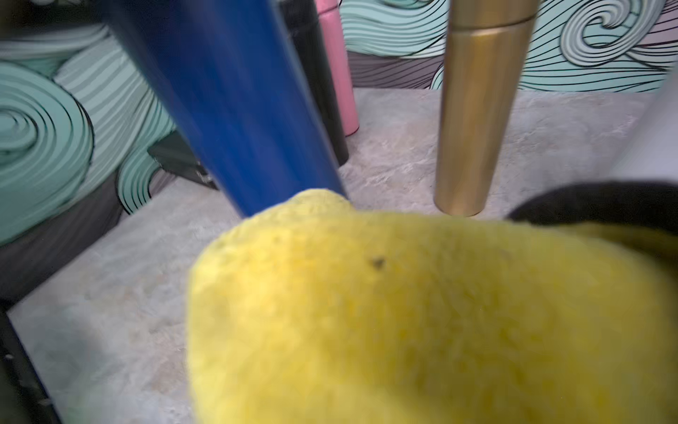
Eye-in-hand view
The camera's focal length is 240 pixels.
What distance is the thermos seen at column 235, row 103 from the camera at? About 10.2 cm
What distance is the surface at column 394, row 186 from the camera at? About 36.8 cm
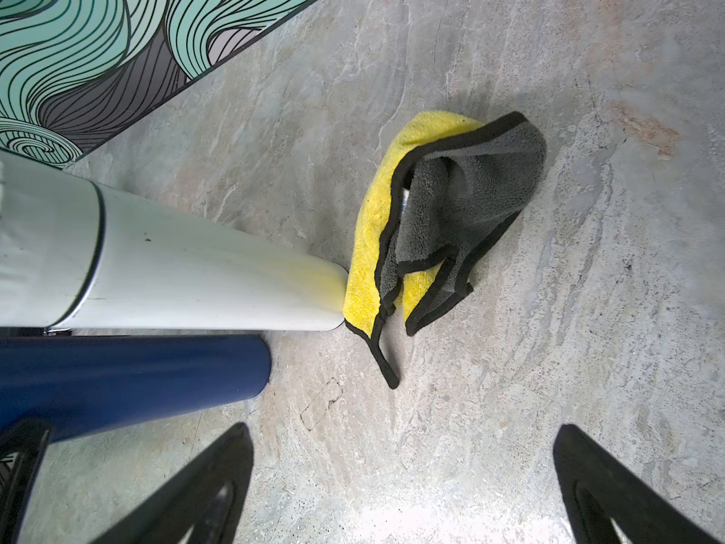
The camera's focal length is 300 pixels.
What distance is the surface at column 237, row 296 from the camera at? About 20.2 cm
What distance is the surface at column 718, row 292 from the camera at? About 16.8 cm
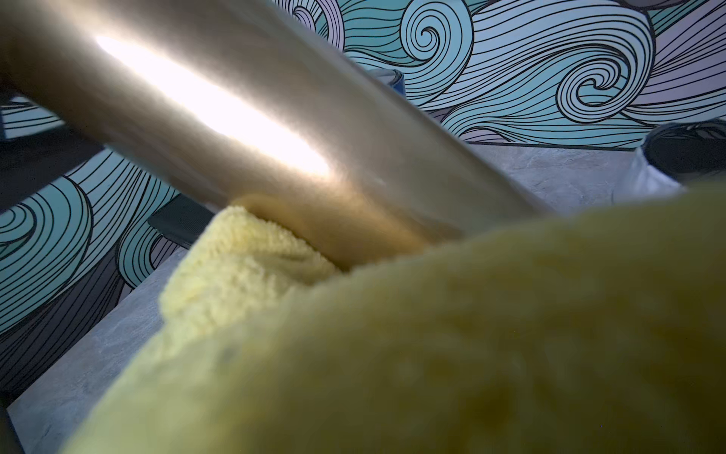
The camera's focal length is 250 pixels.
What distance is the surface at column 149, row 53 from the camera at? About 7.4 cm
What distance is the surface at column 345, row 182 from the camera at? About 7.7 cm
